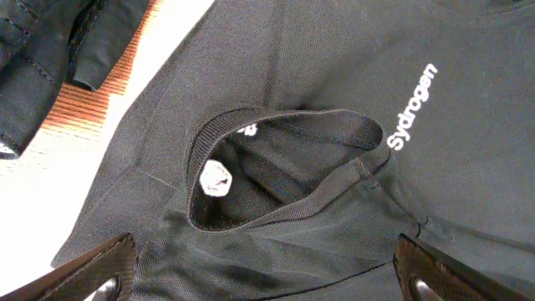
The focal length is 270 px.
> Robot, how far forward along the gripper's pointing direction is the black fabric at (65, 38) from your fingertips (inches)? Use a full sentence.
The forward offset of the black fabric at (65, 38) from the gripper's fingertips along the gripper's axis is 2.8 inches.
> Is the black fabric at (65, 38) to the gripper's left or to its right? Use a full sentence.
With respect to the fingers, the black fabric at (65, 38) is located on the left.
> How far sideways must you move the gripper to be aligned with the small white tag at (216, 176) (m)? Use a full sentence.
The side-to-side move that centers the gripper on the small white tag at (216, 176) is 0.024 meters to the left.
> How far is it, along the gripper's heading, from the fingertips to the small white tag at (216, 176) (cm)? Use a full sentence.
Along the gripper's pointing direction, the small white tag at (216, 176) lies ahead of the fingertips by 3.9 centimeters.
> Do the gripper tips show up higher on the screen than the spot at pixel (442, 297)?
Yes.
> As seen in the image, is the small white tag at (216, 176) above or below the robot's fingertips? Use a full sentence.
In the image, the small white tag at (216, 176) is above the robot's fingertips.
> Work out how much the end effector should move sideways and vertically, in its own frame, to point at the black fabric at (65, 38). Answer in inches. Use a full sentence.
To line the gripper up with the black fabric at (65, 38) in its own frame, it should move 3.8 inches to the left and 2.5 inches up.
